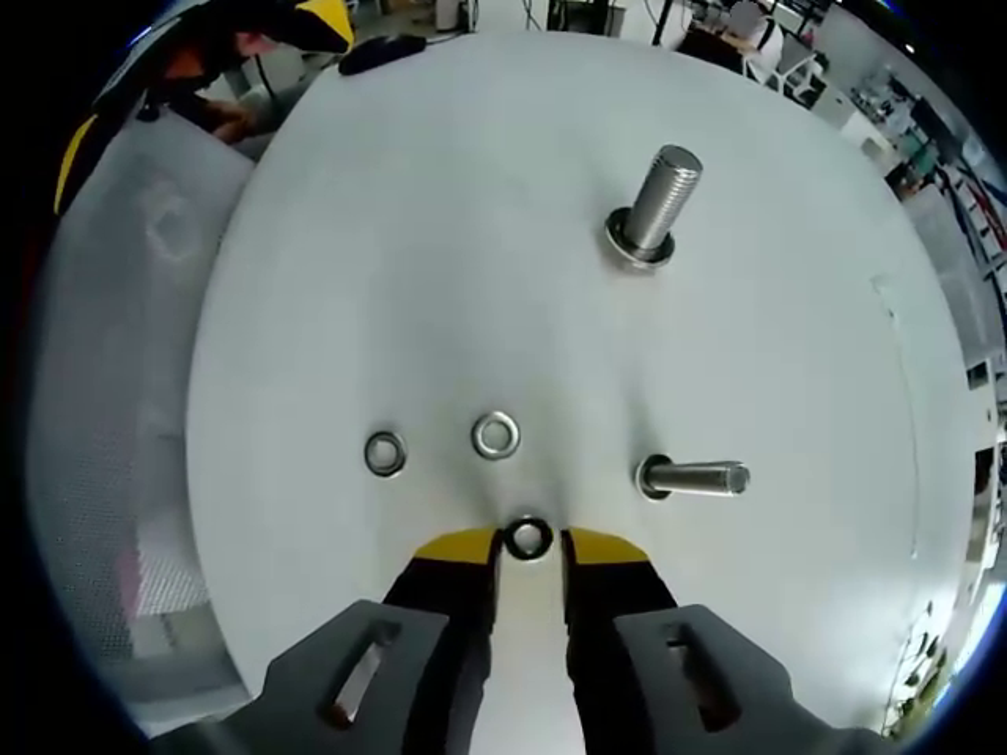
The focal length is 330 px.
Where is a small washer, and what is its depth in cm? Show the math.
Pixel: (494, 449)
Opposite edges: (486, 416), (506, 457)
Size in the image = sqrt((506 - 486)^2 + (457 - 416)^2) = 46 px
Real size ≈ 1.8 cm
Distance from the camera = focal length * real size / size in the image = 330 * 1.8 / 46 = 12.9 cm
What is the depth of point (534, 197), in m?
0.161
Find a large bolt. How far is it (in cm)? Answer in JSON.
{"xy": [638, 228], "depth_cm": 12.9}
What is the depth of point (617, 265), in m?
0.151
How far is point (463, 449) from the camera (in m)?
0.128
